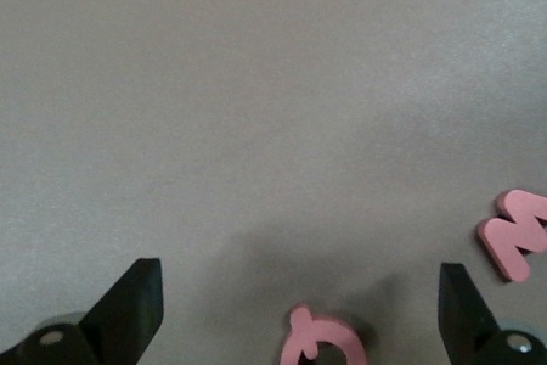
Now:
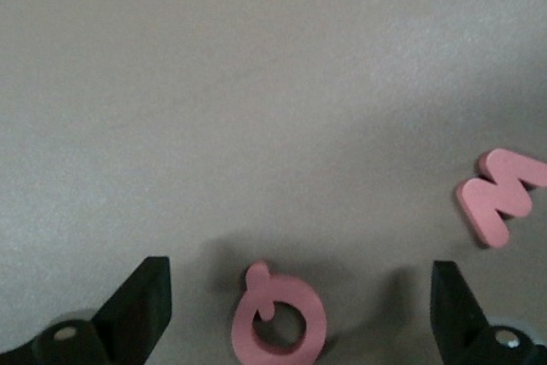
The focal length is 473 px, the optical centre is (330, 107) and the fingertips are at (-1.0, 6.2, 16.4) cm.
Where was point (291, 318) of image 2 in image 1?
[333, 357]
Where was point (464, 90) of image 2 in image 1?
[481, 135]
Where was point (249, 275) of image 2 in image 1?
[293, 317]
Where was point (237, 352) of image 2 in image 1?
out of view
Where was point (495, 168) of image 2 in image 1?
[513, 208]
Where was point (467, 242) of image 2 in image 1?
[491, 278]
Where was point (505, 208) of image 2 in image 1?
[524, 244]
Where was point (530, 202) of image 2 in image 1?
out of view
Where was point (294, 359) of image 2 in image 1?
out of view
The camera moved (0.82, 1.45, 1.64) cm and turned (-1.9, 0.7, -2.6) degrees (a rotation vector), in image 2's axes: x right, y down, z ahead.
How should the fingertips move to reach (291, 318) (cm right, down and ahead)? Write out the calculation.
Match in image 1: (333, 357)
Lens distortion: small
Corrected for the turn = (333, 357) rotated by (1.9, -0.7, 2.6) degrees = (316, 337)
Parallax in x = 316 - 291 = 25 px
Pixels from centre = 316 - 330 = -14 px
Depth = (focal length · move right - pixels from centre · move ahead) / parallax = (473 · 0.82 - (-14) · 1.64) / 25 = (387.86 - (-22.96)) / 25 = 410.82 / 25 = 16.4 cm
Right of the camera = (x - centre x) · depth / focal length = (291 - 330) · 16.4 / 473 = -1.4 cm
Down from the camera = (y - centre y) · depth / focal length = (318 - 107) · 16.4 / 473 = 7.3 cm
Offset = (right, down, depth) - fingertips = (-1.4, 7.3, 16.4) - (-1.0, 6.2, 16.4) = (-0.4, 1.1, 0.0) cm
Is that point where the fingertips would close? maybe
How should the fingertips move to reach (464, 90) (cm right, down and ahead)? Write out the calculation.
Match in image 1: (481, 135)
Lens distortion: small
Corrected for the turn = (481, 135) rotated by (1.9, -0.7, 2.6) degrees = (473, 126)
Parallax in y = 126 - 90 = 36 px
Pixels from centre = 126 - 107 = 19 px
Depth = (focal length · move down - pixels from centre · move ahead) / parallax = (473 · 1.45 - 19 · 1.64) / 36 = (685.85 - 31.16) / 36 = 654.69 / 36 = 18.2 cm
Right of the camera = (x - centre x) · depth / focal length = (464 - 330) · 18.2 / 473 = 5.2 cm
Down from the camera = (y - centre y) · depth / focal length = (90 - 107) · 18.2 / 473 = -0.7 cm
Offset = (right, down, depth) - fingertips = (5.2, -0.7, 18.2) - (-1.0, 6.2, 16.4) = (6.2, -6.9, 1.8) cm
Is that point where the fingertips would close? no
